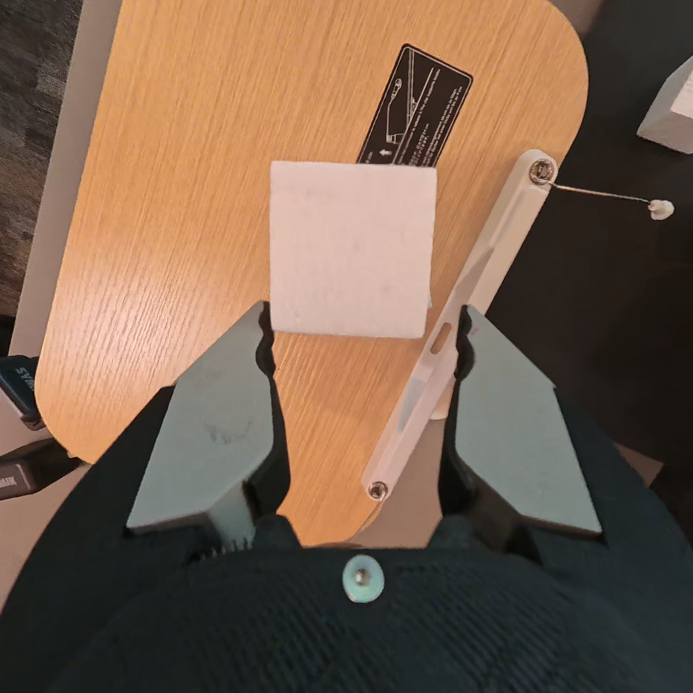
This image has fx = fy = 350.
Prompt: please estimate depth for point (101,672)
Use a full sentence.
Response: Along the camera's viewing axis, point (101,672) is 4.5 cm out.

Prompt: What is the true 3D distance from point (81,125) to point (355,424)? Use a full sentence.
Response: The straight-line distance between point (81,125) and point (355,424) is 44.5 cm.

Prompt: Estimate the distance between the camera and point (355,424). Use a full sentence.
Response: Along the camera's viewing axis, point (355,424) is 22.1 cm out.

Prompt: Is point (211,336) less than 16 cm out from the lens?
Response: No

Prompt: Which of these is closer to the viewer: point (37,324) or point (81,125)? Use a full sentence.
Response: For point (37,324) versus point (81,125), closer to the camera is point (81,125).

Prompt: How much is the distance from point (37,324) to point (211,336)? Use a full sentence.
Response: The direct distance between point (37,324) and point (211,336) works out to 38.2 cm.

Prompt: Between point (552,439) and point (38,117), how far is it? Use a full sentence.
Response: Between point (38,117) and point (552,439), the distance is 174.4 cm.

Prompt: Camera distance of point (552,439)? Use a full sentence.
Response: Measured from the camera, point (552,439) is 7.3 cm away.

